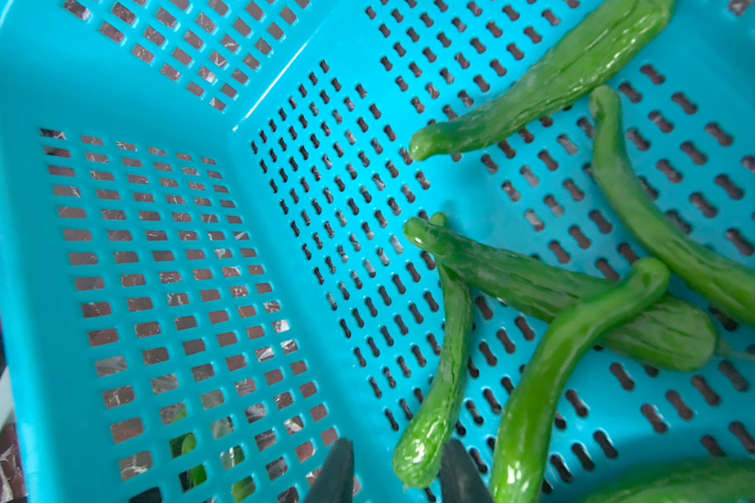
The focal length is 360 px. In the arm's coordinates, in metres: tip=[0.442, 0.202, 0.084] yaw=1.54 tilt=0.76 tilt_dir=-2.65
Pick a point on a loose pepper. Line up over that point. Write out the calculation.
Loose pepper: at (439, 381)
Where the gripper would land: (448, 416)
Offset right in the picture ≈ -0.004 m
Offset up in the picture ≈ 0.012 m
Picture right, in the arm's axes = (cos(yaw), sin(yaw)) = (cos(1.54), sin(1.54)) = (0.031, 1.000)
Picture up, in the arm's axes = (-sin(yaw), cos(yaw)) = (-1.000, 0.031)
Move = offset right * picture right + offset up * picture up = -0.004 * (0.031, 1.000) + 0.012 * (-1.000, 0.031) = (-0.012, -0.004) m
Goal = tip + move = (0.442, 0.202) + (-0.012, -0.004) = (0.430, 0.198) m
Distance to move = sqrt((-0.012)^2 + (-0.004)^2) = 0.013 m
Lined up before moving (within 0.02 m)? 0.013 < 0.02, so yes
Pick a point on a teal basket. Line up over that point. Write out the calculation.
Teal basket: at (123, 76)
Where the gripper would land: (448, 416)
Offset right in the picture ≈ -0.154 m
Offset up in the picture ≈ 0.146 m
Picture right, in the arm's axes = (cos(yaw), sin(yaw)) = (cos(1.54), sin(1.54)) = (0.031, 1.000)
Picture up, in the arm's axes = (-sin(yaw), cos(yaw)) = (-1.000, 0.031)
Move = offset right * picture right + offset up * picture up = -0.154 * (0.031, 1.000) + 0.146 * (-1.000, 0.031) = (-0.151, -0.149) m
Goal = tip + move = (0.442, 0.202) + (-0.151, -0.149) = (0.291, 0.053) m
Distance to move = sqrt((-0.151)^2 + (-0.149)^2) = 0.212 m
Lined up before moving (within 0.02 m)? 0.212 >= 0.02, so no
